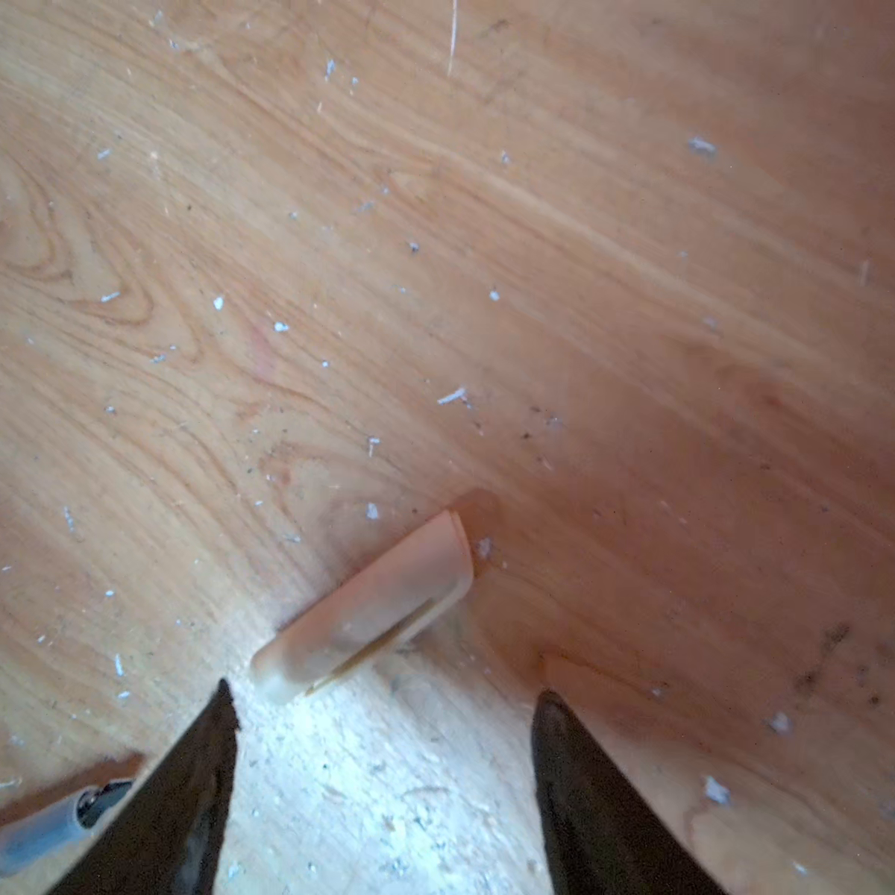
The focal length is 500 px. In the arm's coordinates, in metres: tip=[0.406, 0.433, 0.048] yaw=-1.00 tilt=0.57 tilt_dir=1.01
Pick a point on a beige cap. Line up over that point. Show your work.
Beige cap: at (366, 605)
Spot straight below the gripper: (406, 666)
Offset right in the image ≈ -0.008 m
Offset up in the image ≈ 0.015 m
Image right, in the arm's axes = (cos(yaw), sin(yaw)) = (cos(-1.00), sin(-1.00)) = (0.540, -0.841)
Image up, in the arm's axes = (-sin(yaw), cos(yaw)) = (0.841, 0.540)
Move = offset right × image right + offset up × image up = -0.008 × (0.540, -0.841) + 0.015 × (0.841, 0.540) = (0.008, 0.015) m
New position = tip + move = (0.406, 0.433) + (0.008, 0.015) = (0.414, 0.448) m
Length of the move = √(0.008² + 0.015²) = 0.017 m
Lined up to begin with (within 0.02 m)? 0.017 < 0.02, so yes
